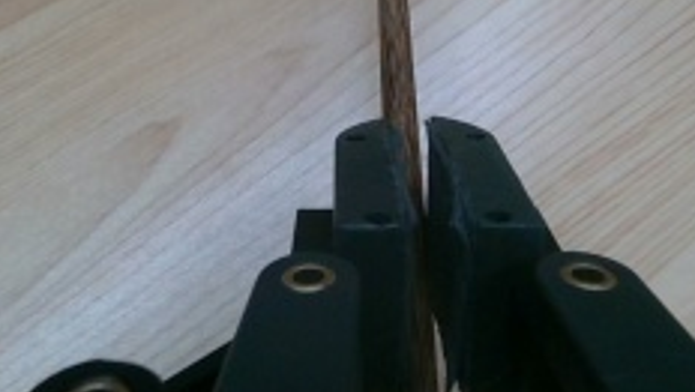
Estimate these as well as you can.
What's the distance between the surface at [283, 228] and the surface at [124, 169]? About 40 mm.
What distance separates the surface at [283, 228] from the camera? Roughly 143 mm.
What's the 3D distance the surface at [552, 121] to the surface at [480, 76]? About 20 mm apart.
Tell me the distance from the viewpoint to the surface at [124, 169]. Around 149 mm.
Distance of the surface at [316, 7] from the lens? I'd say 166 mm.
Check whether the distance from the camera to the surface at [480, 76] is below 90 mm. True or false? False.
How far is the surface at [139, 7] beyond the surface at [157, 354] as seen from the camera? 32 mm farther.
How far does the surface at [139, 7] sit from the surface at [316, 7]? About 46 mm apart.
